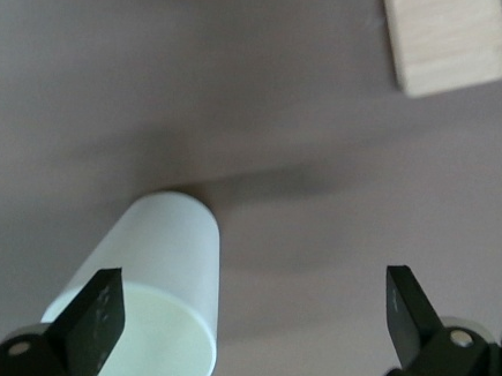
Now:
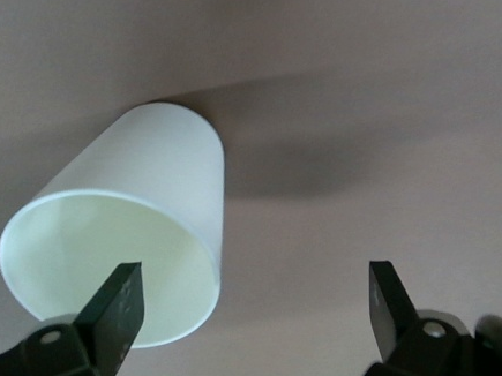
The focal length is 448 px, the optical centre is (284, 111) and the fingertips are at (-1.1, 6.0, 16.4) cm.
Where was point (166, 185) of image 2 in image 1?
[173, 271]
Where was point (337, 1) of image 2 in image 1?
[312, 112]
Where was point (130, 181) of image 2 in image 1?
[145, 270]
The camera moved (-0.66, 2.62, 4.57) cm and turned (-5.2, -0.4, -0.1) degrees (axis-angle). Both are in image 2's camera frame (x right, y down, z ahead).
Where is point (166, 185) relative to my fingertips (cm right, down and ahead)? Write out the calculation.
Same point in image 1: (173, 271)
Lens distortion: small
Without the rotation = (173, 271) rotated by (5.2, 0.4, 0.1) degrees = (179, 226)
Shift in y = 226 - 185 = 41 px
Pixels from centre = 226 - 111 = 115 px
Depth = (focal length * move down - pixels from centre * move ahead) / shift = (448 * 2.62 - 115 * 4.57) / 41 = (1173.76 - 525.55) / 41 = 648.21 / 41 = 15.8 cm
Right of the camera = (x - centre x) * depth / focal length = (166 - 284) * 15.8 / 448 = -4.2 cm
Down from the camera = (y - centre y) * depth / focal length = (185 - 111) * 15.8 / 448 = 2.6 cm
Offset = (right, down, depth) - fingertips = (-4.2, 2.6, 15.8) - (-1.1, 6.0, 16.4) = (-3.1, -3.4, -0.6) cm
Between the fingers? no
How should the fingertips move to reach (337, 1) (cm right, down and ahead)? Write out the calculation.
Same point in image 1: (312, 112)
Lens distortion: small
Without the rotation = (312, 112) rotated by (5.2, 0.4, 0.1) degrees = (315, 71)
Shift in y = 71 - 1 = 70 px
Pixels from centre = 71 - 111 = -40 px
Depth = (focal length * move down - pixels from centre * move ahead) / shift = (448 * 2.62 - (-40) * 4.57) / 70 = (1173.76 - (-182.8)) / 70 = 1356.56 / 70 = 19.4 cm
Right of the camera = (x - centre x) * depth / focal length = (337 - 284) * 19.4 / 448 = 2.3 cm
Down from the camera = (y - centre y) * depth / focal length = (1 - 111) * 19.4 / 448 = -4.8 cm
Offset = (right, down, depth) - fingertips = (2.3, -4.8, 19.4) - (-1.1, 6.0, 16.4) = (3.4, -10.8, 3.0) cm
Between the fingers? no
